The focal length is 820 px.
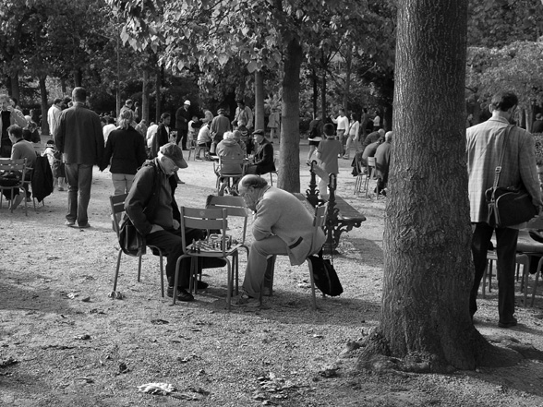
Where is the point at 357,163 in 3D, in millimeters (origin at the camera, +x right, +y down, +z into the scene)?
(1916, -883, 18497)

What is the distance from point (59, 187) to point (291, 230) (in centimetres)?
960

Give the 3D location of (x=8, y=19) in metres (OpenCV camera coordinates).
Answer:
(-8.54, -5.98, 26.37)

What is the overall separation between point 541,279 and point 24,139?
842 centimetres

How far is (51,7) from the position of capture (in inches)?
1148

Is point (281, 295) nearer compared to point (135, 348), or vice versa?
point (135, 348)

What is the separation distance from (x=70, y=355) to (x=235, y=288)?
2.65 meters

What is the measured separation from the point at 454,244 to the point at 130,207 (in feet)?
10.2

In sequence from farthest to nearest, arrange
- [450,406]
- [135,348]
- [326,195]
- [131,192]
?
[326,195] → [131,192] → [135,348] → [450,406]

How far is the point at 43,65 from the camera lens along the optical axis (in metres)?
31.9

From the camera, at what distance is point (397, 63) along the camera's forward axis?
5641 millimetres

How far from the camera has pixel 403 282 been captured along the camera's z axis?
562 centimetres

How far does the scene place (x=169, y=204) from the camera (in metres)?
7.88

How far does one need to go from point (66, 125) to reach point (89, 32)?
859 inches

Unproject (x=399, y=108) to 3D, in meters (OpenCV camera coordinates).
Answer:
(0.86, -0.64, 5.63)

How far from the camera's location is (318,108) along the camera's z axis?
4411 cm

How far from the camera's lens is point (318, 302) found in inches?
303

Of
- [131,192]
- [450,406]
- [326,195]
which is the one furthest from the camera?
[326,195]

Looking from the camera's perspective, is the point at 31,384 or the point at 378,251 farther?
the point at 378,251

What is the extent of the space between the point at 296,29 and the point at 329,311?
535 cm

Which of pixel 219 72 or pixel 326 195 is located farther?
pixel 219 72

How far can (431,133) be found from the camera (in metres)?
5.49

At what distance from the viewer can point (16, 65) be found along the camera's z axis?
31020 mm
